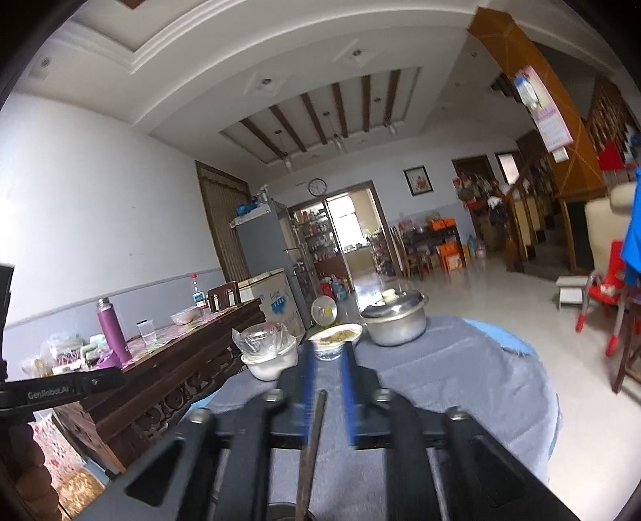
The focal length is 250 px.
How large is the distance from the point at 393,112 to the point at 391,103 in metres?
0.365

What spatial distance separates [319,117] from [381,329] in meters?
3.365

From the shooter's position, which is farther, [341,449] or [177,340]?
[177,340]

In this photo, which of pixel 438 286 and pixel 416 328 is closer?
pixel 416 328

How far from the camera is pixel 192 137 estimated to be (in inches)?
85.58

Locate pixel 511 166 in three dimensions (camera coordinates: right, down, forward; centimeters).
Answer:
(423.4, -263.0, 393.9)

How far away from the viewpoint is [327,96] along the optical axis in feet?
8.016

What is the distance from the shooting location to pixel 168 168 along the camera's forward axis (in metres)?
2.020

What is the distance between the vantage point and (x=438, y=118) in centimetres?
378.7

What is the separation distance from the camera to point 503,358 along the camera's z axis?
384mm

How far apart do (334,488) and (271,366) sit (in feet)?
1.457

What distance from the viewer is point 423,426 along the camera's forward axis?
0.204ft

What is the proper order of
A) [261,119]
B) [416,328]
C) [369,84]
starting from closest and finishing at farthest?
[416,328], [369,84], [261,119]

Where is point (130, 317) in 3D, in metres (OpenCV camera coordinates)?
(-1.364, 0.244, 1.316)

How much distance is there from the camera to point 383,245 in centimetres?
494.9

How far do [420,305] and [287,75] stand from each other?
244.2cm

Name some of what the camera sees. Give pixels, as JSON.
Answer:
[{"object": "utensil holder", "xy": [281, 511]}]

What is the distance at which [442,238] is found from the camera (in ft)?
12.869
